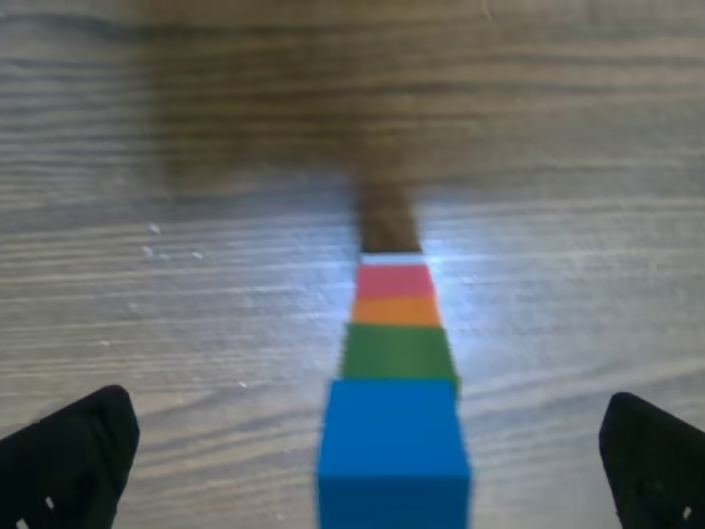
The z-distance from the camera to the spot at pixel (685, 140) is 18.0 centimetres.
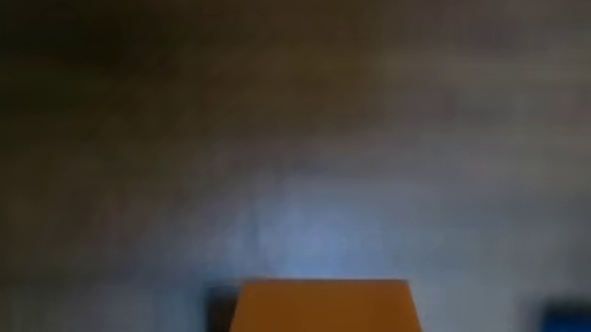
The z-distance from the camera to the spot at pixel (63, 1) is 22.6 centimetres.
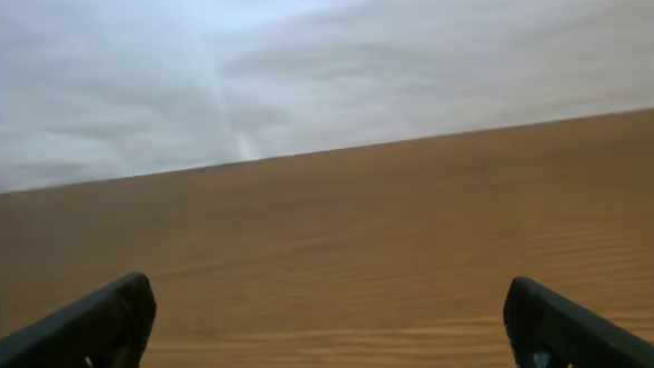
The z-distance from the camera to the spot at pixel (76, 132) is 67.0 centimetres.
